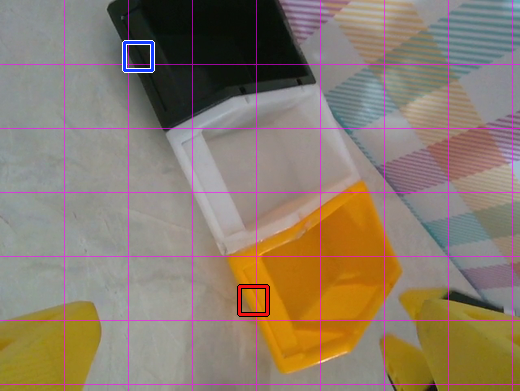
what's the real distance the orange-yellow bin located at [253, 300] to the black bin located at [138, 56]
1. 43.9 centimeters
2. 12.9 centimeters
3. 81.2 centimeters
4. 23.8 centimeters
4. 23.8 centimeters
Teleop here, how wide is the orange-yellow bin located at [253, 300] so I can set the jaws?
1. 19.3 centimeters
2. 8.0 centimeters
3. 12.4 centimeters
3. 12.4 centimeters
